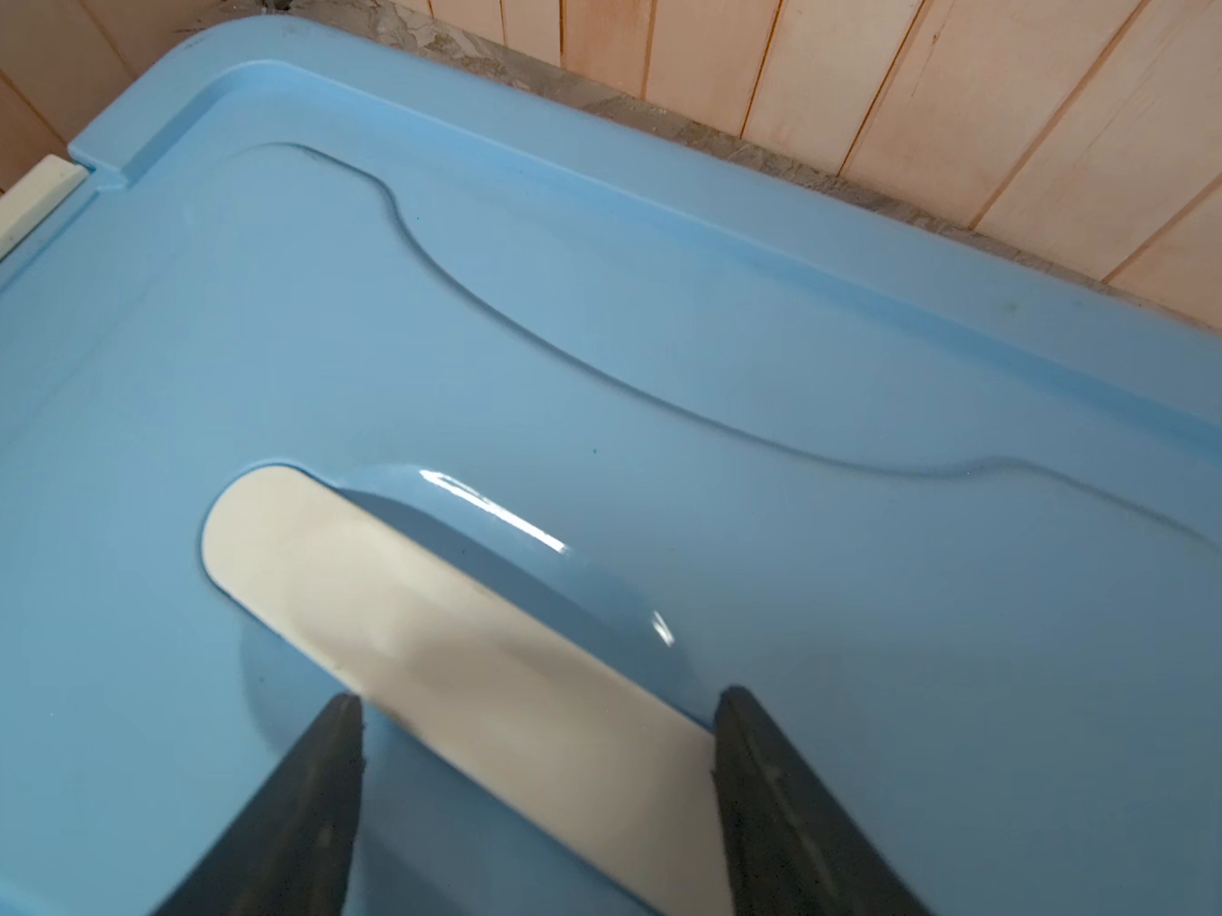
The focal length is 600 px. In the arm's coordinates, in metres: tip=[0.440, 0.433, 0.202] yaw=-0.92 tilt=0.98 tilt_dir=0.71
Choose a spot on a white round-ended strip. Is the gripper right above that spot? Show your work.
White round-ended strip: pixel (575, 748)
Going straight down, the gripper lands at: (530, 724)
Offset right in the image ≈ 0.006 m
Offset up in the image ≈ -0.003 m
Image right, in the arm's axes = (cos(yaw), sin(yaw)) = (cos(-0.92), sin(-0.92)) = (0.606, -0.796)
Image up, in the arm's axes = (-sin(yaw), cos(yaw)) = (0.796, 0.606)
Move = offset right × image right + offset up × image up = 0.006 × (0.606, -0.796) + (-0.003) × (0.796, 0.606) = (0.001, -0.007) m
Goal = tip + move = (0.440, 0.433) + (0.001, -0.007) = (0.441, 0.426) m
Length of the move = √(0.001² + (-0.007)²) = 0.007 m
Lined up (within 0.02 m)? 0.007 < 0.02, so yes
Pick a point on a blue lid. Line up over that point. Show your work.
Blue lid: pixel (1050, 549)
Going straight down, the gripper lands at: (530, 724)
Offset right in the image ≈ 0.090 m
Offset up in the image ≈ 0.023 m
Image right, in the arm's axes = (cos(yaw), sin(yaw)) = (cos(-0.92), sin(-0.92)) = (0.606, -0.796)
Image up, in the arm's axes = (-sin(yaw), cos(yaw)) = (0.796, 0.606)
Move = offset right × image right + offset up × image up = 0.090 × (0.606, -0.796) + 0.023 × (0.796, 0.606) = (0.073, -0.058) m
Goal = tip + move = (0.440, 0.433) + (0.073, -0.058) = (0.513, 0.375) m
Length of the move = √(0.073² + (-0.058)²) = 0.093 m
Already lined up (within 0.02 m)? 0.093 ≥ 0.02, so no
